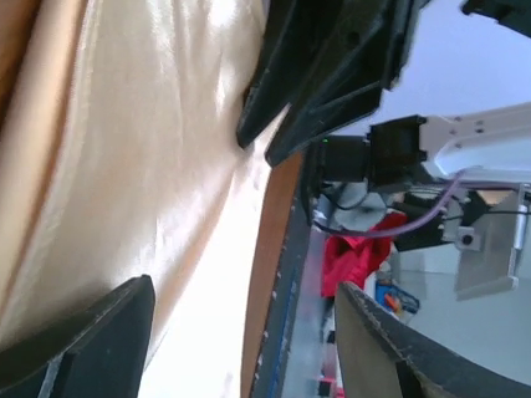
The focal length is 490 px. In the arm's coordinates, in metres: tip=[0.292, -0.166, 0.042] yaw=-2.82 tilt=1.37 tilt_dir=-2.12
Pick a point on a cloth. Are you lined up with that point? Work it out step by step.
Cloth: pixel (137, 95)
Where the gripper would land if it went straight down: (121, 279)
Error right in the picture ~ 0.013 m
Error up in the picture ~ 0.060 m
Picture right, in the arm's axes = (cos(yaw), sin(yaw)) = (cos(-2.82), sin(-2.82)) = (-0.949, -0.316)
Picture up, in the arm's axes = (-sin(yaw), cos(yaw)) = (0.316, -0.949)
Move = error right * picture right + error up * picture up = 0.013 * (-0.949, -0.316) + 0.060 * (0.316, -0.949) = (0.007, -0.061) m
Target = tip + move = (0.292, -0.166) + (0.007, -0.061) = (0.299, -0.227) m
Distance to move = sqrt(0.007**2 + (-0.061)**2) = 0.061 m
Lined up (within 0.02 m)? 0.061 >= 0.02, so no
